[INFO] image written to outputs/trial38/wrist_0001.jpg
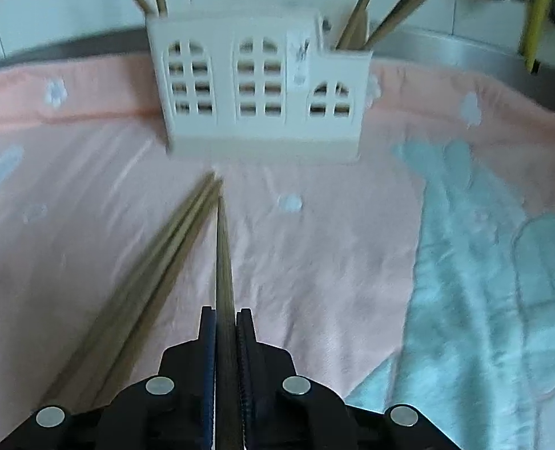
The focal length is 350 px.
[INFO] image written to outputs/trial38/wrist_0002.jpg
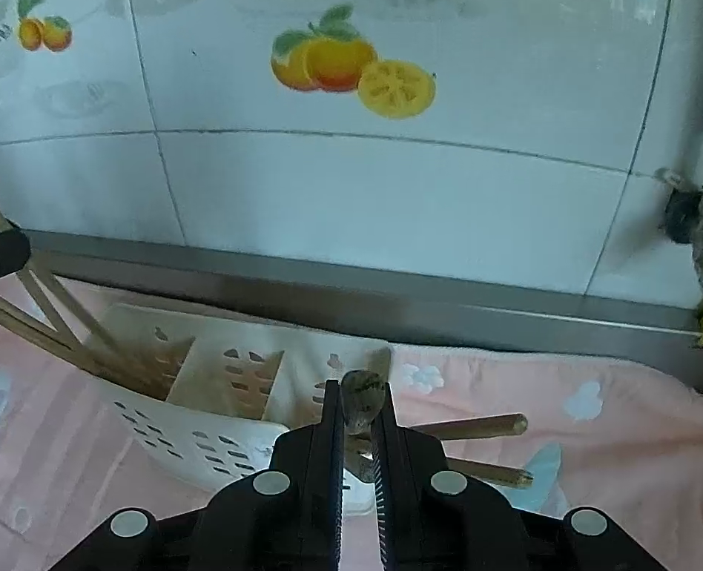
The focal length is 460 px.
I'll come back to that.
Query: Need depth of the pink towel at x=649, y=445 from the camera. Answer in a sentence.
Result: I'd estimate 31.9 cm.
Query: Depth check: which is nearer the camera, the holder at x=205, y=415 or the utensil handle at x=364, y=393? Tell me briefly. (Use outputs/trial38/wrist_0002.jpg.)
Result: Going with the utensil handle.
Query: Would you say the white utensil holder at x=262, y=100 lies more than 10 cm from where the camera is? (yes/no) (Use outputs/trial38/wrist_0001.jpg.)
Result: Yes
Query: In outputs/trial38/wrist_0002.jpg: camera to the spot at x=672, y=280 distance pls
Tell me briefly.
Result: 29.2 cm, roughly.
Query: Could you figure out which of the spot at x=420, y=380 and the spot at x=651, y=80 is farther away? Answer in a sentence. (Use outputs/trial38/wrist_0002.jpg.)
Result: That would be the spot at x=420, y=380.
